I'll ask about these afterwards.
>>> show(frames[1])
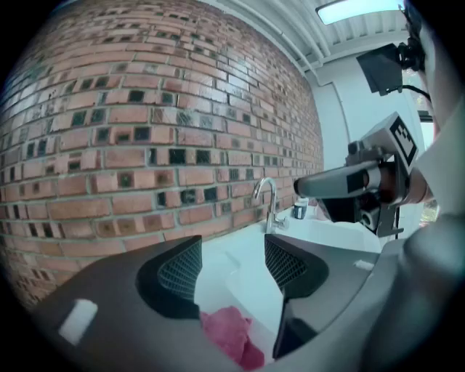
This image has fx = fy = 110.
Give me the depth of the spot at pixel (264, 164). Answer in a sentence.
From the look of it, the spot at pixel (264, 164) is 500 mm from the camera.
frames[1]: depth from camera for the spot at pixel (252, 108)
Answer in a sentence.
The camera is separated from the spot at pixel (252, 108) by 443 mm.
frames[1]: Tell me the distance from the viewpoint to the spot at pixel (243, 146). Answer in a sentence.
Looking through the camera, the spot at pixel (243, 146) is about 423 mm away.
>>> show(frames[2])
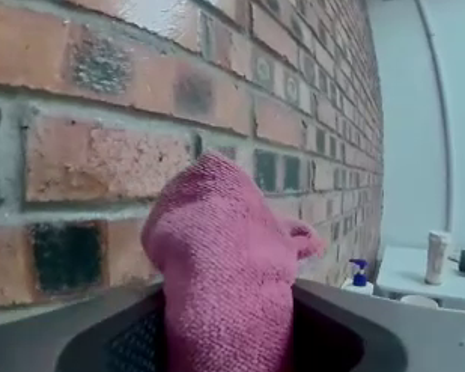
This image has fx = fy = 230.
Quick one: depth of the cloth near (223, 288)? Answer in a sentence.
From where the picture was taken, the cloth near (223, 288) is about 64 mm away.
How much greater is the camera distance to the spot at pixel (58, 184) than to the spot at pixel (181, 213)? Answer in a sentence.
Taking the spot at pixel (181, 213) as the reference, the spot at pixel (58, 184) is farther away by 28 mm.
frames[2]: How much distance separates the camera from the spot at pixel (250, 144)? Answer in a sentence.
Seen from the camera, the spot at pixel (250, 144) lies at a depth of 234 mm.
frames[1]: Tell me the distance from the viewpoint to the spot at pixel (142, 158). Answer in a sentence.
The camera is separated from the spot at pixel (142, 158) by 235 mm.
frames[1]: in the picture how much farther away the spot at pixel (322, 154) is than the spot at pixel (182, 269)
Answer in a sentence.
The spot at pixel (322, 154) sits deeper in the scene than the spot at pixel (182, 269), by 1093 mm.
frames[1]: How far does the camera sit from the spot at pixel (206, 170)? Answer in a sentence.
The camera is separated from the spot at pixel (206, 170) by 342 mm.
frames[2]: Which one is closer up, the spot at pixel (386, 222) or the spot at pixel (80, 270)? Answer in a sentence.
When the spot at pixel (386, 222) and the spot at pixel (80, 270) are compared by distance to the camera, the closer is the spot at pixel (80, 270).
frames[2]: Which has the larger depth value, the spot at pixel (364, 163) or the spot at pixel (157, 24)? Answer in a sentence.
Of the spot at pixel (364, 163) and the spot at pixel (157, 24), the one sitting further away is the spot at pixel (364, 163).
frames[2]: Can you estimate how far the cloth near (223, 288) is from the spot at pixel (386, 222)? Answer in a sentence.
The vector from the spot at pixel (386, 222) to the cloth near (223, 288) has a length of 1443 mm.
